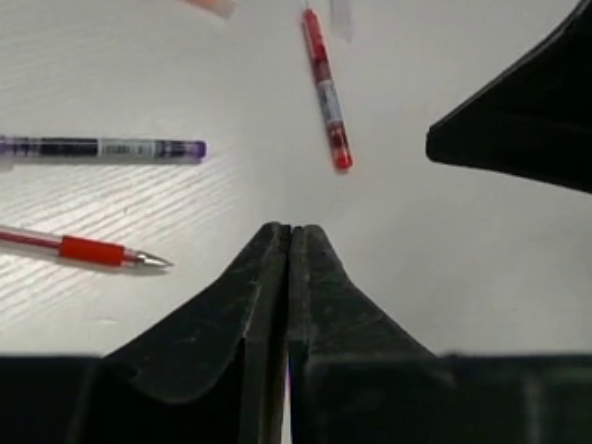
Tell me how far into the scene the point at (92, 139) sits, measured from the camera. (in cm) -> 36.3 cm
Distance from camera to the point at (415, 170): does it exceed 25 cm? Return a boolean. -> true
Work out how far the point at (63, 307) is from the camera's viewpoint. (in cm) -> 33.1 cm
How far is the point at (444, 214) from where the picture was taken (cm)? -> 44.6 cm
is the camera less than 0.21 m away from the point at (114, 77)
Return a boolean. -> false
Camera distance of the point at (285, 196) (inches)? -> 15.9 in
